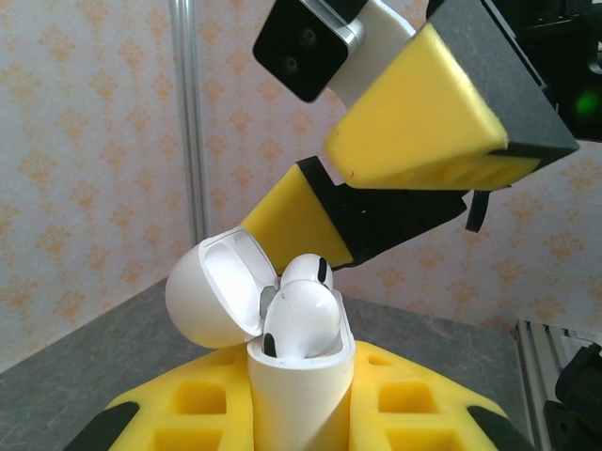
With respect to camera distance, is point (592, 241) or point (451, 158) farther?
point (592, 241)

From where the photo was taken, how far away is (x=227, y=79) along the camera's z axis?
798 mm

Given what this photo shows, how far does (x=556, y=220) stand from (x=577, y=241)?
0.161 ft

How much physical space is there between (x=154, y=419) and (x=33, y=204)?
0.660 m

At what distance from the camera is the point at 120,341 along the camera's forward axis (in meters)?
0.618

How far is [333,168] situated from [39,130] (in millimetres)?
515

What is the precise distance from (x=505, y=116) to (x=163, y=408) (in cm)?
9.2

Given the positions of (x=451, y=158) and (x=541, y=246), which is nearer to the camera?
(x=451, y=158)

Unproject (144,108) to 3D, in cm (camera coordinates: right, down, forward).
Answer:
(-31.0, -24.0, 74.9)

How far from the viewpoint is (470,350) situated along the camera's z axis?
60.4 cm

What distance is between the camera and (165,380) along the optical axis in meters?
0.069

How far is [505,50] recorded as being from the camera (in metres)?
0.096

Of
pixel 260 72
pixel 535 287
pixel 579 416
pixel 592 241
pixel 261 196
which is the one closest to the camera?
pixel 579 416

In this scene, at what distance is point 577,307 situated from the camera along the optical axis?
0.644 m

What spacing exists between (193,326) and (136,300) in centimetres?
75.0

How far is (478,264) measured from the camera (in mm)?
692

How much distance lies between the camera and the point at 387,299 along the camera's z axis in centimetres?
79.2

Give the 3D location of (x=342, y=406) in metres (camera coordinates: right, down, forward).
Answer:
(0.008, 0.032, 0.066)

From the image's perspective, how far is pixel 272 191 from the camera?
0.173 m

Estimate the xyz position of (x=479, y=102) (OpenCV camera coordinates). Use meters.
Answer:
(0.040, -0.027, 0.081)

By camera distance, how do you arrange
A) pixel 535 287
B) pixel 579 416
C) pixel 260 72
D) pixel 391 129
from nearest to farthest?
1. pixel 391 129
2. pixel 579 416
3. pixel 535 287
4. pixel 260 72

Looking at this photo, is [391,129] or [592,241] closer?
[391,129]
